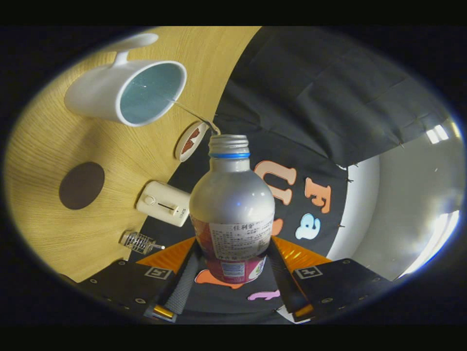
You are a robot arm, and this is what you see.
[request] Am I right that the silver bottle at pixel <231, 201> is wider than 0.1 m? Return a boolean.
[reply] false
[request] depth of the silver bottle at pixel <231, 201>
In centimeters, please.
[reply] 9.6 cm
